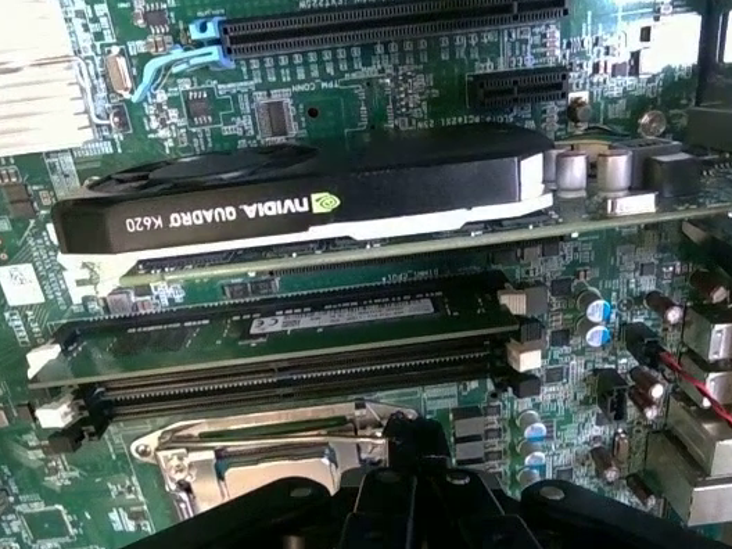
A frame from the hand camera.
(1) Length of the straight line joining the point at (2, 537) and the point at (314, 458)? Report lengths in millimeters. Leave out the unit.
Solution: 128
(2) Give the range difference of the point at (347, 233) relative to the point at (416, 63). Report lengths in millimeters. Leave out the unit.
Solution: -57
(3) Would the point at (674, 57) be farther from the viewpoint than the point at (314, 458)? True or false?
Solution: False
